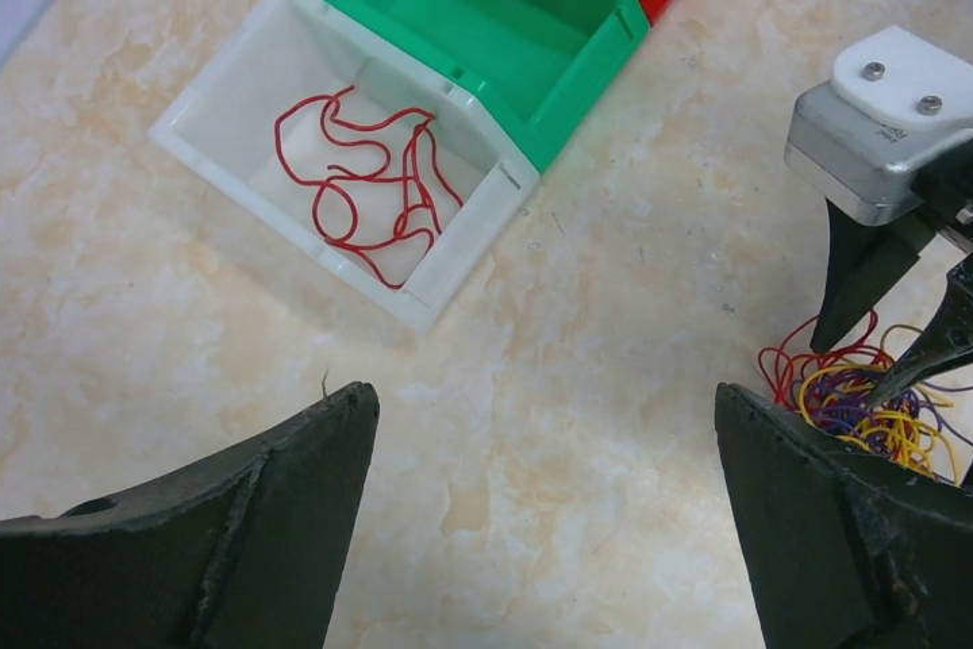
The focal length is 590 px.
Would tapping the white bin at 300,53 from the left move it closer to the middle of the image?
yes
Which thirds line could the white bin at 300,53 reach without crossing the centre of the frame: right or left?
left
